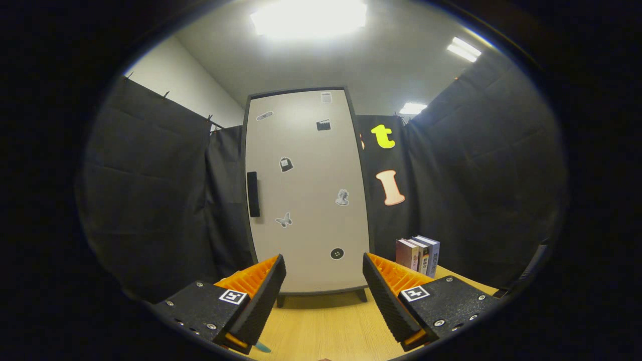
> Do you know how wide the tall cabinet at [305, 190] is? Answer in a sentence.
The physical width of the tall cabinet at [305, 190] comes out to 32 cm.
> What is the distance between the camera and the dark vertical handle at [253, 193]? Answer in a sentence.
The range from the camera to the dark vertical handle at [253, 193] is 42 cm.
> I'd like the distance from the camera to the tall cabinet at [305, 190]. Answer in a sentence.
The camera is separated from the tall cabinet at [305, 190] by 43 cm.
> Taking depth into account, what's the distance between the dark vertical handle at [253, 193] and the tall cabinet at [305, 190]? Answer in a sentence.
The distance from the dark vertical handle at [253, 193] to the tall cabinet at [305, 190] is 14 cm.
